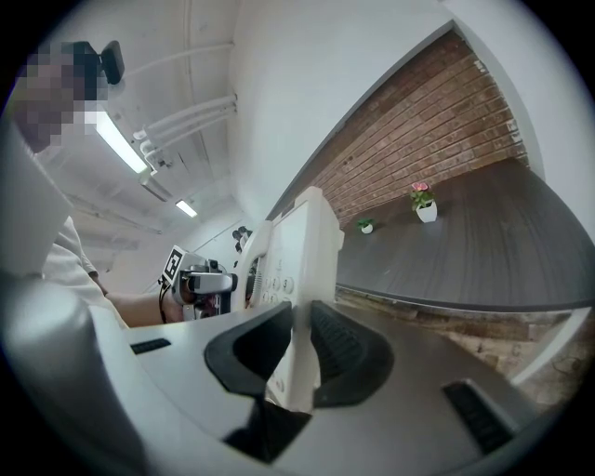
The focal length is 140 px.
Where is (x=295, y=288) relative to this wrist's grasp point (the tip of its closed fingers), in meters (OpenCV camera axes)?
(0.000, -0.005, 0.008)

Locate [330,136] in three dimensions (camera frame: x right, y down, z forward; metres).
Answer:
(0.207, -0.730, 0.925)

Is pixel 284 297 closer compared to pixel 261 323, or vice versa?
pixel 261 323

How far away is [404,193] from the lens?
33.15 inches

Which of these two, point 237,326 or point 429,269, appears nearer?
point 237,326

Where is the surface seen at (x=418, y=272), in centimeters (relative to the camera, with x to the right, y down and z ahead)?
(32.1, 11.2, 31.5)

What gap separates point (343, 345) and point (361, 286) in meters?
0.435

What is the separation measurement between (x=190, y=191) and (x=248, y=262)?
147.99 inches

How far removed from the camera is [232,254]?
4436 millimetres

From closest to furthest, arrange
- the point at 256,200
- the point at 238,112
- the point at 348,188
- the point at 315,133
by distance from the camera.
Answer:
the point at 315,133, the point at 348,188, the point at 238,112, the point at 256,200

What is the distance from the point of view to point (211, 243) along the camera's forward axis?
4218 millimetres

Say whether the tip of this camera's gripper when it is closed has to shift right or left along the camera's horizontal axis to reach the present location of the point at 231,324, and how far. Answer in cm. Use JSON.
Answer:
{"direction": "left", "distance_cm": 3.1}

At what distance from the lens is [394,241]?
51.8cm

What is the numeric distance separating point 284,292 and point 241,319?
0.056 metres

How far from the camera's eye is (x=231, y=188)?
410.6 centimetres

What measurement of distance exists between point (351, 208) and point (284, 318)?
135.2 cm

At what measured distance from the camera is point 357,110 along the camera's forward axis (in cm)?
71.7

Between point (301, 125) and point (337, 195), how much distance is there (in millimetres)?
726

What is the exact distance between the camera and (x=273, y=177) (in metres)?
1.805

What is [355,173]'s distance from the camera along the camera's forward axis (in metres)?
1.060

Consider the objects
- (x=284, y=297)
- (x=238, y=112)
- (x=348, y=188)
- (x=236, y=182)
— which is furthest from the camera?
(x=236, y=182)

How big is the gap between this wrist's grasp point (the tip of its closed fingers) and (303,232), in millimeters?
57

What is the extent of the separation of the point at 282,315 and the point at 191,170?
3.406m

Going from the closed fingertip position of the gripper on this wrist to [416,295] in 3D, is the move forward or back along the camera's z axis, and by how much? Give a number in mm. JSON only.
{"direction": "forward", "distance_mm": 162}

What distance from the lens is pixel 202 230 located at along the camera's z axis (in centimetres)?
412.5

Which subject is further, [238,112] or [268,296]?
[238,112]

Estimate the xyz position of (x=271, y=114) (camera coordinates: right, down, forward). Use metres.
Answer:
(-0.302, -1.142, 1.100)
